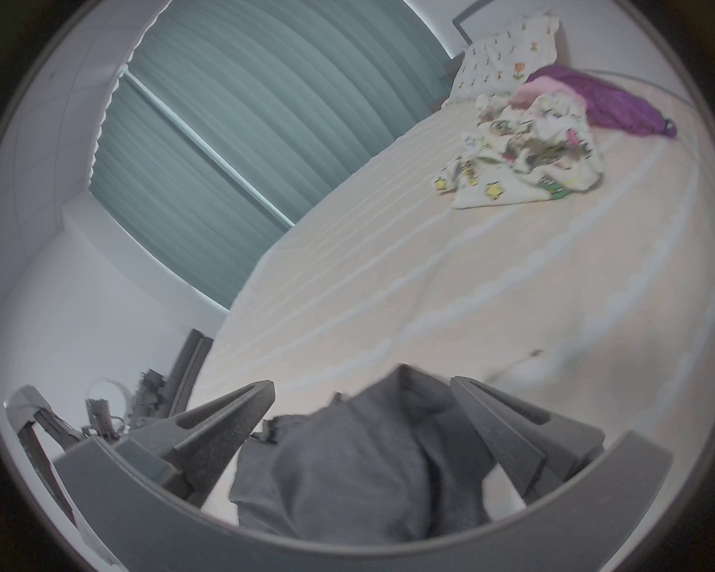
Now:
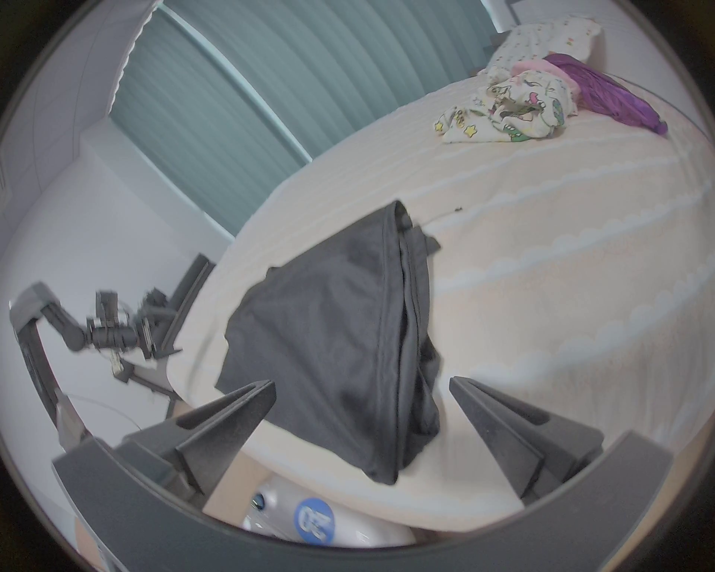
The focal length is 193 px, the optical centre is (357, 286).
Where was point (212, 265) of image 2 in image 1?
[209, 339]
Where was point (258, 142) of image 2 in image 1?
[237, 212]
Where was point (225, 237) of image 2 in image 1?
[218, 310]
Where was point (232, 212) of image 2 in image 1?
[221, 284]
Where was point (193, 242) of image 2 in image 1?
[186, 318]
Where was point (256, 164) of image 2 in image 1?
[238, 234]
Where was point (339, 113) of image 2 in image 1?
[314, 173]
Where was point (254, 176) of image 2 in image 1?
[239, 246]
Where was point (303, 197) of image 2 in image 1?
[290, 282]
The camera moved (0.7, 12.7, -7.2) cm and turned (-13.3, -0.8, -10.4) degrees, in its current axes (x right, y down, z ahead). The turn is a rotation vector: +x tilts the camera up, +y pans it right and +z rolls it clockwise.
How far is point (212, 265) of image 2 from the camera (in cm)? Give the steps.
In image 1: (209, 339)
Lens distortion: too large to triangulate
Depth by eye ≈ 197.4 cm
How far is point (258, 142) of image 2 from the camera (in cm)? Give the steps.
In image 1: (237, 212)
Lens distortion: too large to triangulate
Depth by eye ≈ 132.4 cm
